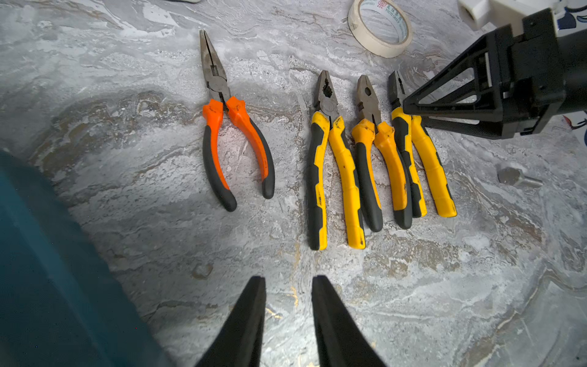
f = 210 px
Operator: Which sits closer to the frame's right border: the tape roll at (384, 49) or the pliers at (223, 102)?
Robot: The tape roll.
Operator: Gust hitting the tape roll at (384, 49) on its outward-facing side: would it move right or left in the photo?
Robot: Left.
